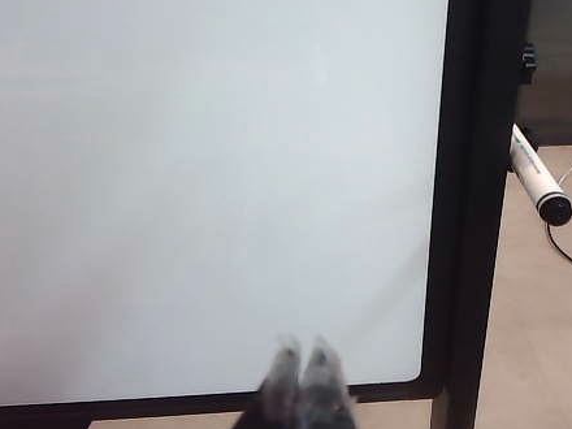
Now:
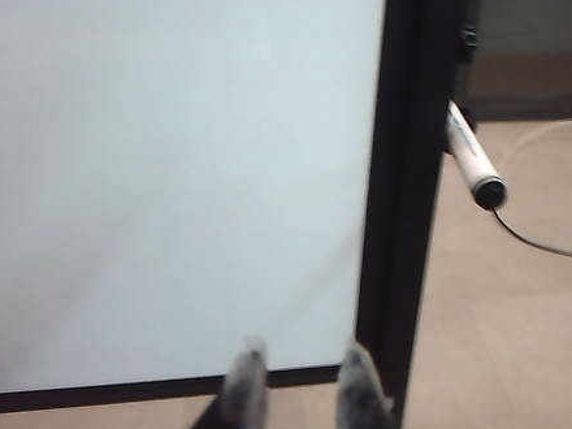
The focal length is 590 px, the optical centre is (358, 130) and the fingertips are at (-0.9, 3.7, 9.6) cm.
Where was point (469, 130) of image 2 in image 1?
[531, 149]
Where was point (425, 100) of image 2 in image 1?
[488, 121]
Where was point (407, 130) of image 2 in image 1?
[471, 150]
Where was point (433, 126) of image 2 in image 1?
[495, 147]
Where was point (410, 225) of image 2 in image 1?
[477, 244]
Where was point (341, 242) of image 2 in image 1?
[405, 262]
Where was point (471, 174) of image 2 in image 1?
[535, 190]
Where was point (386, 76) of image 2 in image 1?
[449, 98]
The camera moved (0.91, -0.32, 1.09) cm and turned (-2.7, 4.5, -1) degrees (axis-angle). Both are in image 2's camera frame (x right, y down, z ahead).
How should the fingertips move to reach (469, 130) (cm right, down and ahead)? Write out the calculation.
In image 1: (531, 149)
Lens distortion: small
Corrected for the turn = (531, 149) rotated by (2.7, -4.5, 1) degrees = (482, 124)
Disparity in x = 482 - 469 = 13 px
Pixels from centre = 482 - 358 = 124 px
Depth = (focal length · move right - pixels from centre · move ahead) / disparity = (590 · 0.91 - 124 · 1.09) / 13 = (536.9 - 135.16) / 13 = 401.74 / 13 = 30.9 cm
Right of the camera = (x - centre x) · depth / focal length = (469 - 358) · 30.9 / 590 = 5.8 cm
Down from the camera = (y - centre y) · depth / focal length = (130 - 130) · 30.9 / 590 = 0.0 cm
Offset = (right, down, depth) - fingertips = (5.8, 0.0, 30.9) - (-0.9, 3.7, 9.6) = (6.7, -3.7, 21.3) cm
Would the fingertips close on that exact spot? no
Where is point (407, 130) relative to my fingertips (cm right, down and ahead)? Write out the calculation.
In image 1: (471, 150)
Lens distortion: small
Corrected for the turn = (471, 150) rotated by (2.7, -4.5, 1) degrees = (423, 124)
Disparity in x = 423 - 407 = 16 px
Pixels from centre = 423 - 358 = 65 px
Depth = (focal length · move right - pixels from centre · move ahead) / disparity = (590 · 0.91 - 65 · 1.09) / 16 = (536.9 - 70.85) / 16 = 466.05 / 16 = 29.1 cm
Right of the camera = (x - centre x) · depth / focal length = (407 - 358) · 29.1 / 590 = 2.4 cm
Down from the camera = (y - centre y) · depth / focal length = (130 - 130) · 29.1 / 590 = 0.0 cm
Offset = (right, down, depth) - fingertips = (2.4, 0.0, 29.1) - (-0.9, 3.7, 9.6) = (3.3, -3.7, 19.5) cm
Would the fingertips close on that exact spot? no
